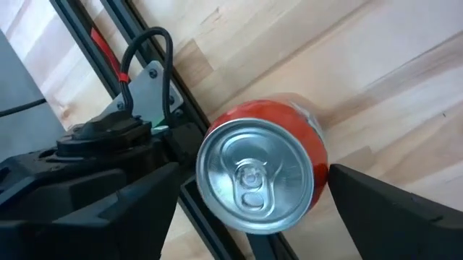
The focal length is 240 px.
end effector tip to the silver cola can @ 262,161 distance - 15 millimetres
